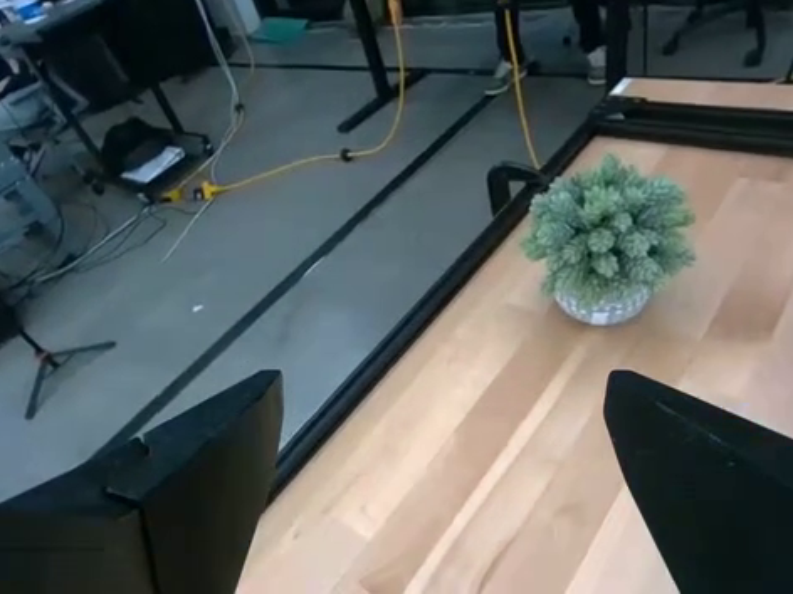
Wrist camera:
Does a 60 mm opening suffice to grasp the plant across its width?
Nope
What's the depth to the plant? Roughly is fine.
Close to 449 mm.
